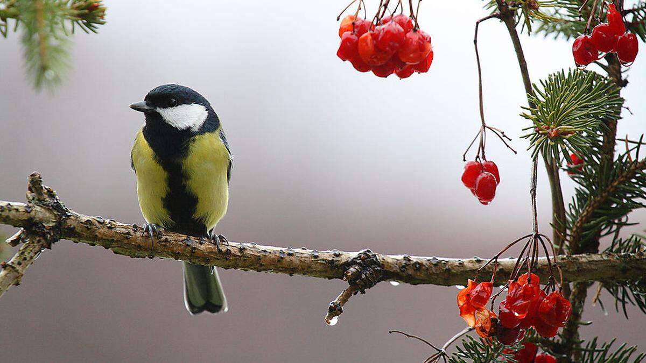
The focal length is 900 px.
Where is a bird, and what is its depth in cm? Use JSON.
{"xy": [184, 179], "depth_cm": 45.5}
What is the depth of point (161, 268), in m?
0.619
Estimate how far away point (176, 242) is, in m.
0.372
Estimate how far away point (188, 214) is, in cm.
47.2
